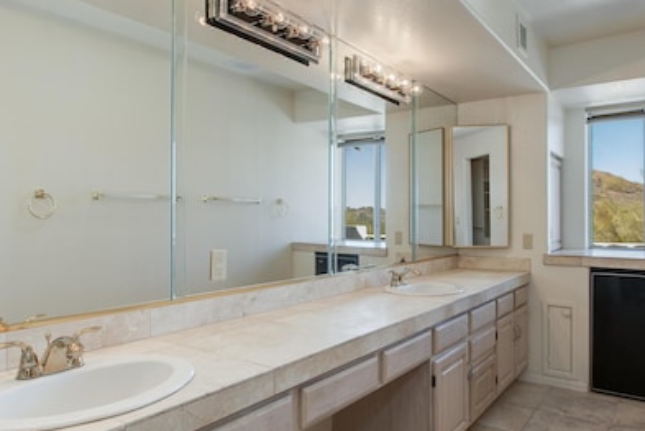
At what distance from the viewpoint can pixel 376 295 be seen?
249 cm

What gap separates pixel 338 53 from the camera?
103 inches

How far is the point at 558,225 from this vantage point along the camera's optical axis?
3.84 metres

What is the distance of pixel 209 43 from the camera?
2.07 metres

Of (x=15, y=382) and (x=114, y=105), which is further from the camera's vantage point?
(x=114, y=105)

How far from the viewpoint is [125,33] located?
1851 mm

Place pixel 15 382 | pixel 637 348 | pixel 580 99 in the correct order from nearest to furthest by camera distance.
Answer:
pixel 15 382
pixel 637 348
pixel 580 99

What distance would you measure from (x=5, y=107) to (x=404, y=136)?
7.74ft

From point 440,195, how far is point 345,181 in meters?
1.03

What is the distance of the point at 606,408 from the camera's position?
9.57 feet

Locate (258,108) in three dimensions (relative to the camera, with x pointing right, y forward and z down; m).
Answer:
(-0.33, 2.42, -0.56)

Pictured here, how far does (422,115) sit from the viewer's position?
3.40m

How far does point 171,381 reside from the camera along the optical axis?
1154mm

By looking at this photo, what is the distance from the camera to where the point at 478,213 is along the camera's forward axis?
139 inches

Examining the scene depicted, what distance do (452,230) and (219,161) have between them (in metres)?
2.06

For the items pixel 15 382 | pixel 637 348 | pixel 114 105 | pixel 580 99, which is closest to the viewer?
pixel 15 382

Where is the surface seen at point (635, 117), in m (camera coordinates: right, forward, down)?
(2.66, 3.68, -0.83)

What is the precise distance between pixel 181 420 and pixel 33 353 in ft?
1.67

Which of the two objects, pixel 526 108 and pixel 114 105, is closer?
pixel 114 105

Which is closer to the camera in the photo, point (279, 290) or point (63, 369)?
point (63, 369)

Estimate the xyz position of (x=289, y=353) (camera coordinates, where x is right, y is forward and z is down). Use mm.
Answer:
(-98, 1421, 428)

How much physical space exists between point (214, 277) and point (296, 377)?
0.86m

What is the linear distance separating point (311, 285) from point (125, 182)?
99 centimetres
